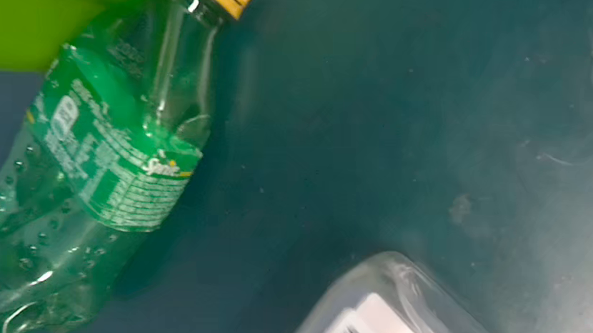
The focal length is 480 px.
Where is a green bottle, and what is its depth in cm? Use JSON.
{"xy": [89, 183], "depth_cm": 15.7}
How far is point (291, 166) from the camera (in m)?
0.185
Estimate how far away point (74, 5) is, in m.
0.161
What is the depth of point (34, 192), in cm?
16.8
